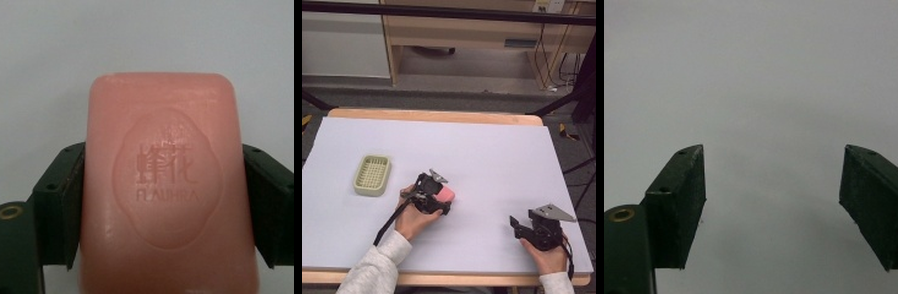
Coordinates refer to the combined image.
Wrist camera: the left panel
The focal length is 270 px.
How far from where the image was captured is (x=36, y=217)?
6.5 centimetres

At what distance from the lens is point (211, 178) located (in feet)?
0.260

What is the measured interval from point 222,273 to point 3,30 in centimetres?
15.3

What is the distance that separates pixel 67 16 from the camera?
14.3 centimetres

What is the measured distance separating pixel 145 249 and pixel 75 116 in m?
0.075

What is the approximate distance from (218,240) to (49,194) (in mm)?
48

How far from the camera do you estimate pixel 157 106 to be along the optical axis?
0.084m

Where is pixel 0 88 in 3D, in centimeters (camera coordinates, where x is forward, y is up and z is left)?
(12.7, 2.9, 7.3)

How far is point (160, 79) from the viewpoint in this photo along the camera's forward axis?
8.7cm

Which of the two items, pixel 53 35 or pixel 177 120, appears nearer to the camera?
pixel 177 120

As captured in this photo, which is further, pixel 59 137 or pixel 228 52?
pixel 228 52

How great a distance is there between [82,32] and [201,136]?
97 mm

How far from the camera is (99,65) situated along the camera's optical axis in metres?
0.135

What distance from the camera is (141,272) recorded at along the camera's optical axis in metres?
0.071

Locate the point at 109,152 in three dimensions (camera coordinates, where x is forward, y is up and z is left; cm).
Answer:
(8.0, -0.2, 1.1)

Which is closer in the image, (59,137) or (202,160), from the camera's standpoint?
(202,160)

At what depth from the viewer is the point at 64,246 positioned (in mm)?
70
